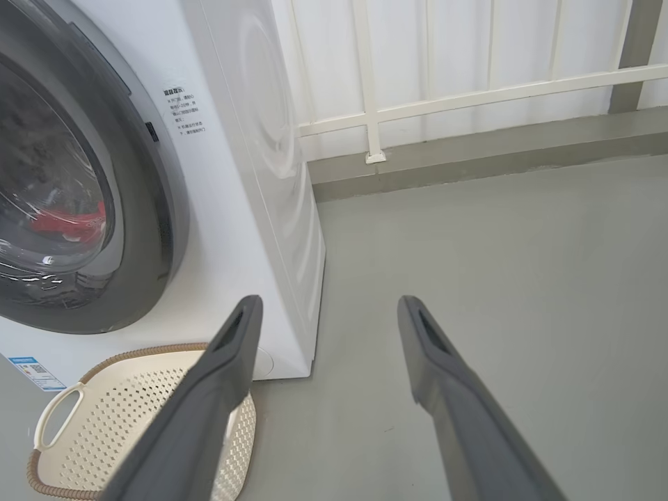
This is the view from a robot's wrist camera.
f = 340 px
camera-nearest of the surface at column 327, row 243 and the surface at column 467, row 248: surface at column 467, row 248
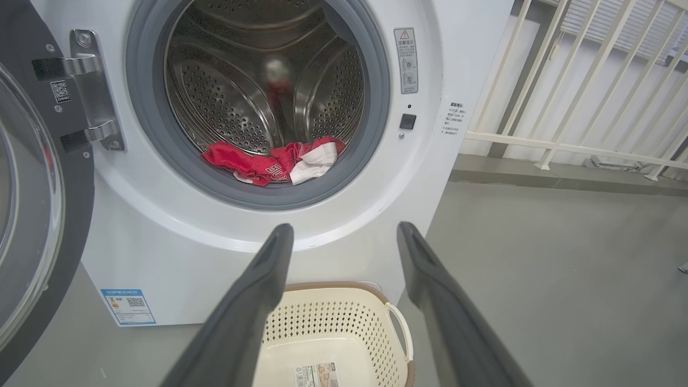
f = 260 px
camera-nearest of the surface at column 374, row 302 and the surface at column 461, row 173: surface at column 374, row 302
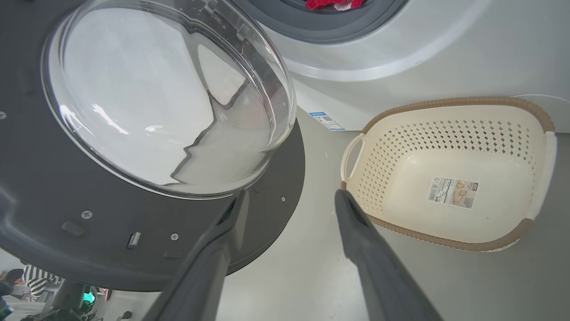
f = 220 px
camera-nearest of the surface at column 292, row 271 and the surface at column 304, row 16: surface at column 304, row 16
